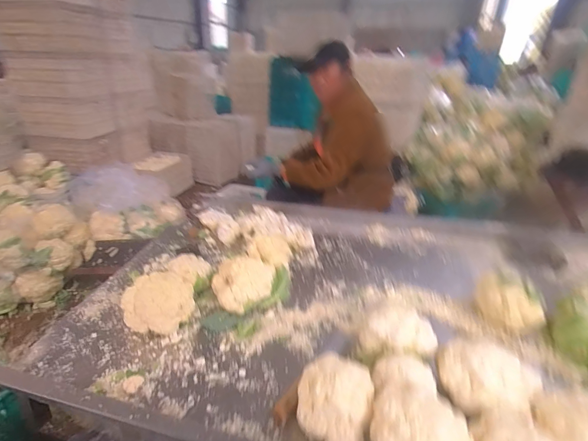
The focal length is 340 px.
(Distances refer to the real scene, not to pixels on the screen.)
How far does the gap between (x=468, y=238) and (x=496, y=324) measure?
0.50 meters

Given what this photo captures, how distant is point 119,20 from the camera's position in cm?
228.4

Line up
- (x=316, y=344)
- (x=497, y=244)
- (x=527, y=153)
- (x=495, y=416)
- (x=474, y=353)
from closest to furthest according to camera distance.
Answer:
(x=495, y=416) → (x=474, y=353) → (x=316, y=344) → (x=497, y=244) → (x=527, y=153)

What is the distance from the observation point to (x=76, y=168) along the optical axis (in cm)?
219.9

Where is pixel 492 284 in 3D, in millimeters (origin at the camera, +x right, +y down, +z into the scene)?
(514, 168, 938)

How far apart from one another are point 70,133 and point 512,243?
2.49 m

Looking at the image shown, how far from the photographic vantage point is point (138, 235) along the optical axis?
1.47 m

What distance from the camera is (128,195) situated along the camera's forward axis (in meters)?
1.48

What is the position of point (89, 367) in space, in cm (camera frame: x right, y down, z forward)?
(-47.3, 34.0, 74.3)

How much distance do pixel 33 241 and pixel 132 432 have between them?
3.747ft

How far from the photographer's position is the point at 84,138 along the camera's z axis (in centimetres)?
216.7

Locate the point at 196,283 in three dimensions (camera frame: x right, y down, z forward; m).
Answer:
(-0.291, 0.186, 0.982)

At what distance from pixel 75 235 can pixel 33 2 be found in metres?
1.40

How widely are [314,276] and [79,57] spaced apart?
2009 millimetres

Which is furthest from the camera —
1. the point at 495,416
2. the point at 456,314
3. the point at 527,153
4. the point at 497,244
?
the point at 527,153

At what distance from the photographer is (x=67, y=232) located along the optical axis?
1463 mm

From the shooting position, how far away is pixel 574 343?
841mm

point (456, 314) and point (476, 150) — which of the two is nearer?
point (456, 314)

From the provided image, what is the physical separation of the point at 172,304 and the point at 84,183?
998 millimetres

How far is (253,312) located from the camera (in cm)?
93.7

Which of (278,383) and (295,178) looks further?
(295,178)

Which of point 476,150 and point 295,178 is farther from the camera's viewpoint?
point 476,150

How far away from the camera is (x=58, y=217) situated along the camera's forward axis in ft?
4.72
